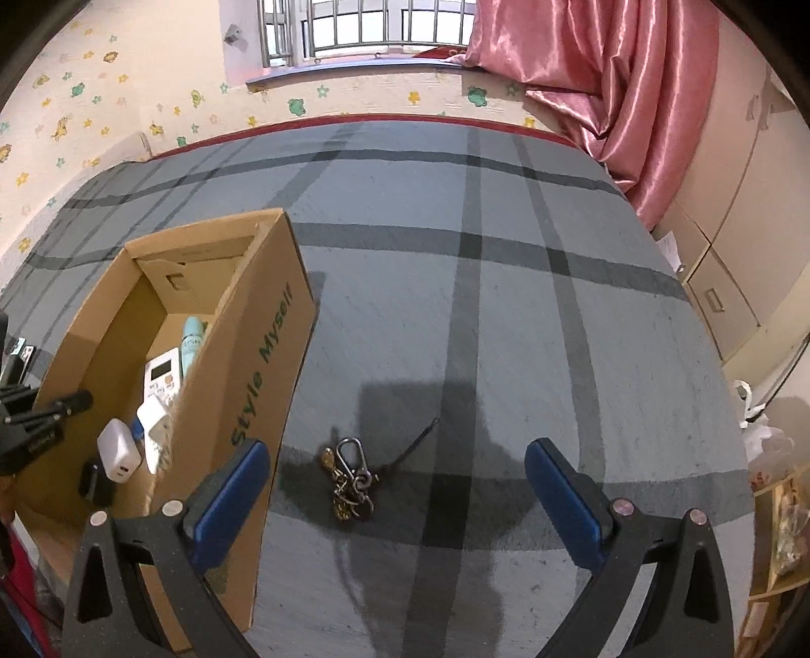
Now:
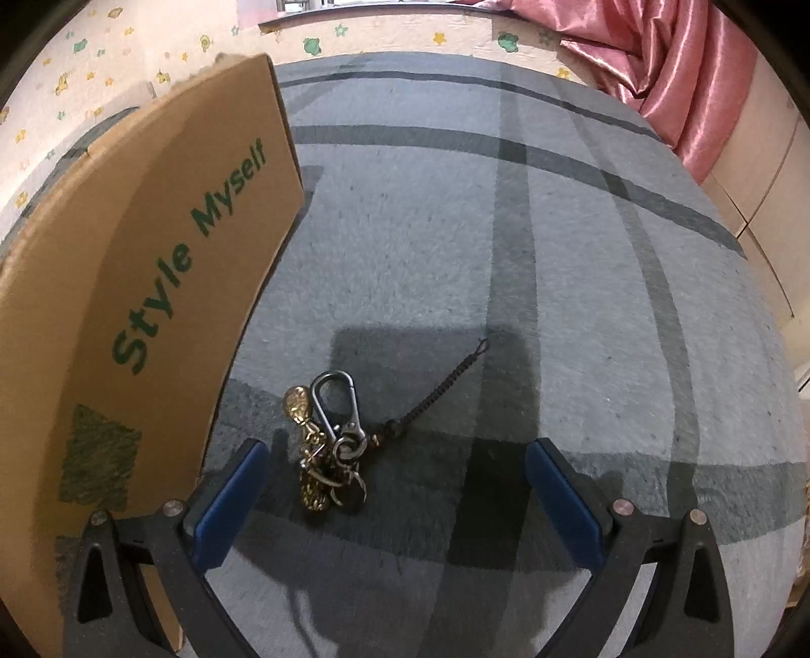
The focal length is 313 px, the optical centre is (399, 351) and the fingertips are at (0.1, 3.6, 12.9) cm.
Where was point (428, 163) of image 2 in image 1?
[403, 267]
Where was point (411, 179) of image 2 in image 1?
[391, 285]
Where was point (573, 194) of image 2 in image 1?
[517, 283]
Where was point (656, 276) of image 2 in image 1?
[579, 346]
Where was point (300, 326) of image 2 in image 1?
[324, 409]
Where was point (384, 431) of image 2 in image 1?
[381, 471]
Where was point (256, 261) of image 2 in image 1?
[292, 367]
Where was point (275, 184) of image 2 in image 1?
[298, 310]
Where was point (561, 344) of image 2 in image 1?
[492, 413]
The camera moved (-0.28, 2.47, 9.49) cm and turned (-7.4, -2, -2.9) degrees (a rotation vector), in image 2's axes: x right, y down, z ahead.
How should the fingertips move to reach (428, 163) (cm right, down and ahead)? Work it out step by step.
Same point in image 1: (403, 267)
Lens distortion: too large to triangulate
Depth by eye ≈ 22.5 cm
Right of the camera ≈ 2.4 cm
Down from the camera ≈ -15.6 cm
From the fingertips = (right, down, depth) - fingertips = (2.4, -15.6, 22.5) - (0.1, 3.6, 12.9) = (2.3, -19.2, 9.6) cm
Between the fingers? no
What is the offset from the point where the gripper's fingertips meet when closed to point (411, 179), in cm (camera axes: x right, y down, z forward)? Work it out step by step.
Same point in image 1: (391, 285)
Lens distortion: too large to triangulate
Depth by eye ≈ 21.2 cm
Right of the camera ≈ 0.9 cm
Down from the camera ≈ -13.1 cm
From the fingertips = (right, down, depth) - fingertips = (0.9, -13.1, 21.2) - (0.1, 3.6, 12.9) = (0.8, -16.7, 8.3) cm
Between the fingers? no
